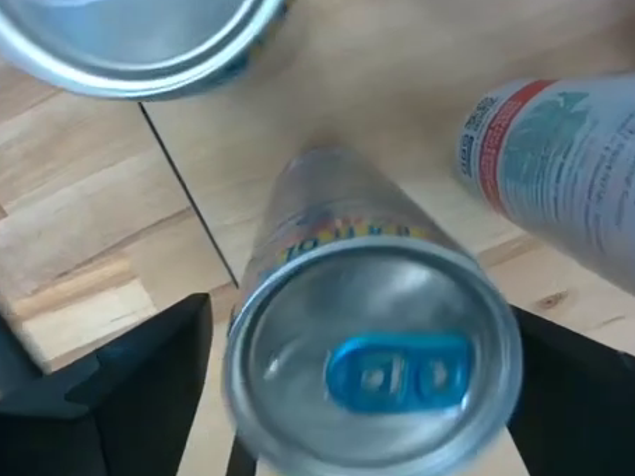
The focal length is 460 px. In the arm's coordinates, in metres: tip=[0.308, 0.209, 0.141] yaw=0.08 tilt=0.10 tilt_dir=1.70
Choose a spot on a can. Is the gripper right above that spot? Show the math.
Can: pixel (374, 361)
Spot straight below the gripper: (343, 315)
Error right in the image: about 0.002 m
Error up in the image: about 0.007 m (as if seen from straight overhead; perspective puts the point's pixel below the landing spot)
Image right, in the arm's axes = (cos(yaw), sin(yaw)) = (cos(0.08), sin(0.08)) = (0.997, 0.080)
Image up, in the arm's axes = (-sin(yaw), cos(yaw)) = (-0.080, 0.997)
Move = error right * image right + error up * image up = 0.002 * (0.997, 0.080) + 0.007 * (-0.080, 0.997) = (0.001, 0.007) m
Goal = tip + move = (0.308, 0.209) + (0.001, 0.007) = (0.309, 0.216) m
Distance to move = sqrt(0.001^2 + 0.007^2) = 0.007 m
Lined up (within 0.02 m)? 0.007 < 0.02, so yes
